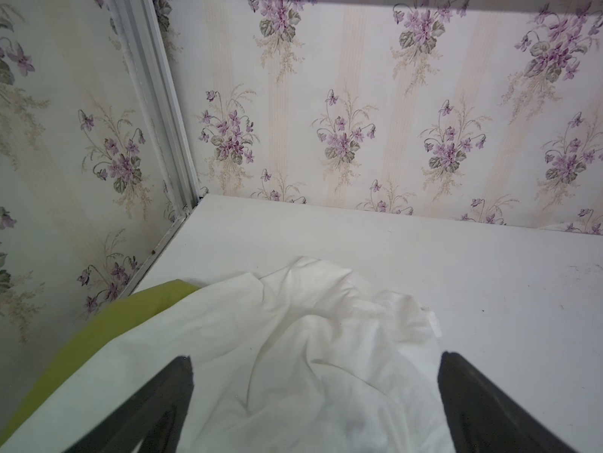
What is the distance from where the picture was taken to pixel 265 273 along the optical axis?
1.316ft

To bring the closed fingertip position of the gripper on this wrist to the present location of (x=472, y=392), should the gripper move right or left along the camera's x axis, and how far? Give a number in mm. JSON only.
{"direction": "right", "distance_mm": 46}

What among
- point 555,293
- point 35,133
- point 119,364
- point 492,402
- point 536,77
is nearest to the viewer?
point 492,402

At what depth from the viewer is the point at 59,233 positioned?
33.6 centimetres

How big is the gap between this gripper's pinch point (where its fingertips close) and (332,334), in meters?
0.17

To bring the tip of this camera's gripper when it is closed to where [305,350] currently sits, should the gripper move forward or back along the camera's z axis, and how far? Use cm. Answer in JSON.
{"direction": "forward", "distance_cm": 15.2}

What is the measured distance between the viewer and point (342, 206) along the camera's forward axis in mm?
556

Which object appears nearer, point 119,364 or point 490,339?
point 119,364

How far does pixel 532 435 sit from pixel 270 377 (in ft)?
0.69

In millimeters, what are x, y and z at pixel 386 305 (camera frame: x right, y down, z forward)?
(108, 93, 316)

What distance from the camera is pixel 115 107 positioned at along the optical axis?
1.294ft

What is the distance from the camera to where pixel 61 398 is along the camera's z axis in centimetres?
20.0

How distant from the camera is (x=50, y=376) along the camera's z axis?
0.23 metres

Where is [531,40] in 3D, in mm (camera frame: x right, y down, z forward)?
(368, -278, 378)

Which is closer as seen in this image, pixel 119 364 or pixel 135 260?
pixel 119 364

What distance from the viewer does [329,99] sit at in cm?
46.8

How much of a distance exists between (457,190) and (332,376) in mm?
459

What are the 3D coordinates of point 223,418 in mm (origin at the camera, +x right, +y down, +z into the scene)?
(-62, 144, 210)

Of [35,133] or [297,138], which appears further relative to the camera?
[297,138]

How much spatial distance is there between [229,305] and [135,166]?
29.6 centimetres

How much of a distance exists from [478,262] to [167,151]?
1.952ft

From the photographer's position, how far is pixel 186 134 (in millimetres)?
536

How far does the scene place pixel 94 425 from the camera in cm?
20.0

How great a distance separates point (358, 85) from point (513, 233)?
40.7cm

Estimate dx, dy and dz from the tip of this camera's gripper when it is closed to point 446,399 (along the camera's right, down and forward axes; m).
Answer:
(0.046, 0.008, -0.007)

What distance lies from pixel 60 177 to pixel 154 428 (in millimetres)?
373

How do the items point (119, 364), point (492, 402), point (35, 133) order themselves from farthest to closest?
1. point (35, 133)
2. point (119, 364)
3. point (492, 402)
